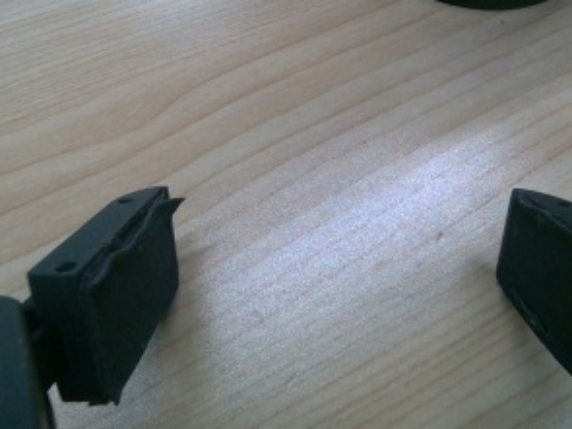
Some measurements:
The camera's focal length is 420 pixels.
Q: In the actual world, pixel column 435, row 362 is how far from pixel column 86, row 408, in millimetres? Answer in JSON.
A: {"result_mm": 78}
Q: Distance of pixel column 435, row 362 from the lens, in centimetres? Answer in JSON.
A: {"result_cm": 9.3}
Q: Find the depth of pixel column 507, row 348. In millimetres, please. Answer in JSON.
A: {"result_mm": 94}
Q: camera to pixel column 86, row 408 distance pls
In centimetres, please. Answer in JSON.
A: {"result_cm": 9.4}
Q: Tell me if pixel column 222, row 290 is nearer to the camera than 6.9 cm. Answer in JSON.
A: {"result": false}
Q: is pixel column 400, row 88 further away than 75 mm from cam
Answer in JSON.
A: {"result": true}
